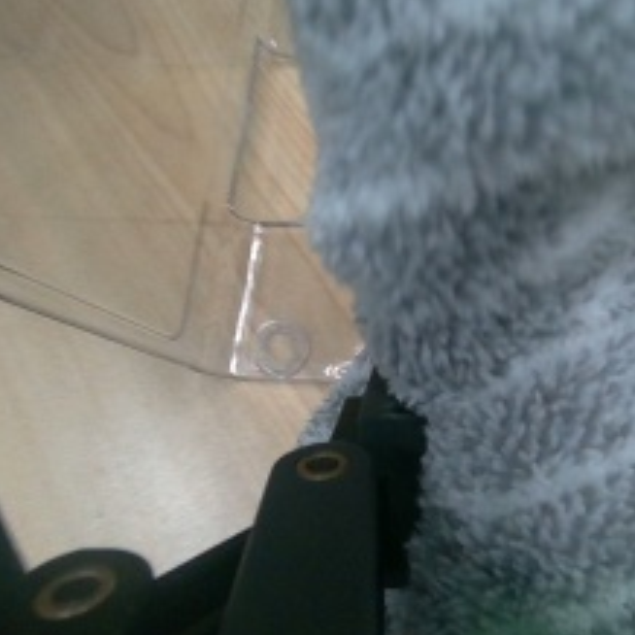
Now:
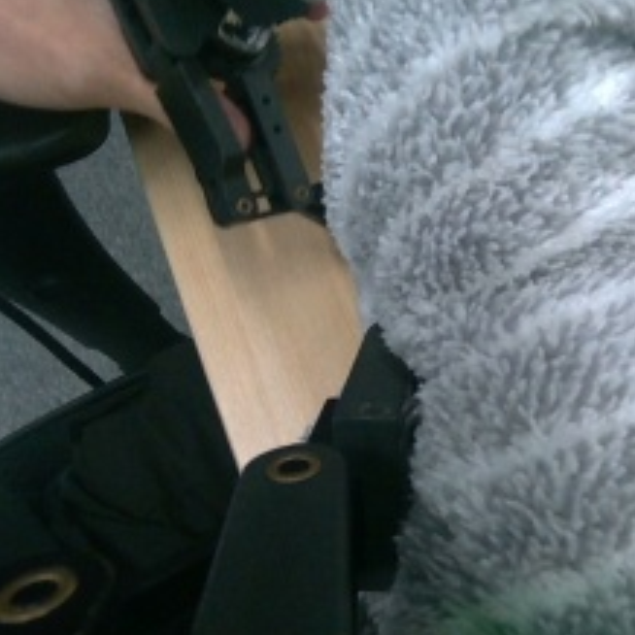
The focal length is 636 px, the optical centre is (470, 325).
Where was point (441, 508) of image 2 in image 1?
moved
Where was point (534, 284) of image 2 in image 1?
moved
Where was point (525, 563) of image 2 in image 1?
moved
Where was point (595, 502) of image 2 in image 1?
moved
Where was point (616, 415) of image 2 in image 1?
moved
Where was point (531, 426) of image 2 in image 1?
moved
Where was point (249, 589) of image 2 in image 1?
on the gripper
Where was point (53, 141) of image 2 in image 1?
out of view
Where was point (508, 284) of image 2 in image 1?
moved
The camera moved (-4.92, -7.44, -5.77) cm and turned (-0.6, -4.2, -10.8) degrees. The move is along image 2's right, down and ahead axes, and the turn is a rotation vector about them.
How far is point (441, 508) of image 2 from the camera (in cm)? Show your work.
Match in image 1: it moved, so can't triangulate
Depth ~ 7.4 cm
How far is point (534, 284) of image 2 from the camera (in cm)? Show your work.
Match in image 1: it moved, so can't triangulate
Depth ~ 7.2 cm
